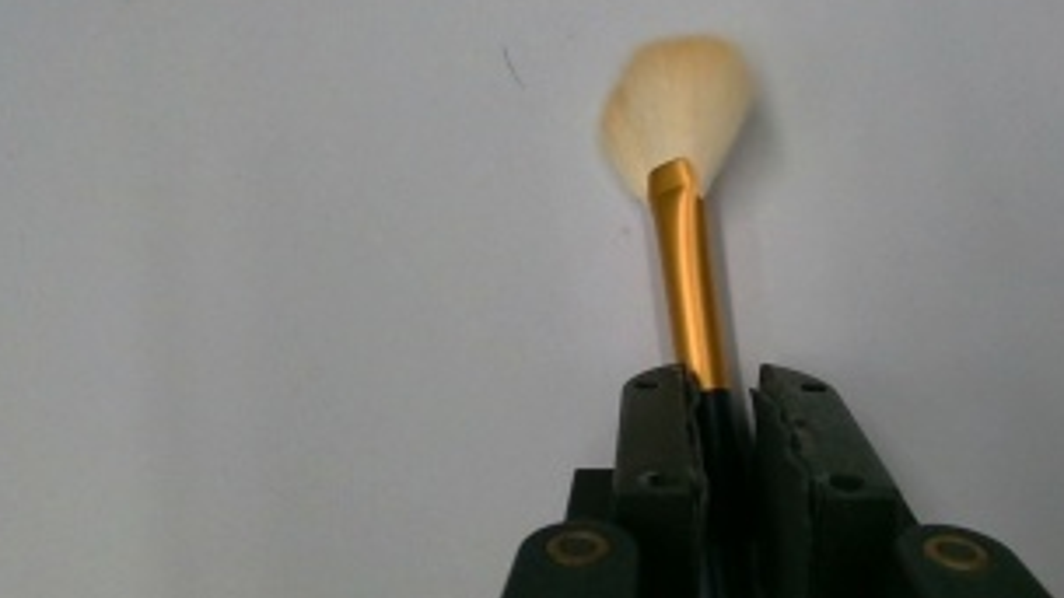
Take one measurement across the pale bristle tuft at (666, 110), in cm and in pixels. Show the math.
Actual size ≈ 1.9 cm
Opposite edges: (620, 84), (730, 146)
Apparent size = sqrt((730 - 620)^2 + (146 - 84)^2) = 126 px
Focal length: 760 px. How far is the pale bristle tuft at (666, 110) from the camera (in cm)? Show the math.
Depth = focal length * actual size / apparent size = 760 * 1.9 / 126 = 11.5 cm
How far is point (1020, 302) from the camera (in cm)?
11.1
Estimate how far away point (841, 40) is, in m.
0.121
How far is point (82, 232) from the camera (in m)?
0.125
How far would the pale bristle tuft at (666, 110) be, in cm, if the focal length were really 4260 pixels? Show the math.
Depth = focal length * actual size / apparent size = 4260 * 1.9 / 126 = 64.2 cm
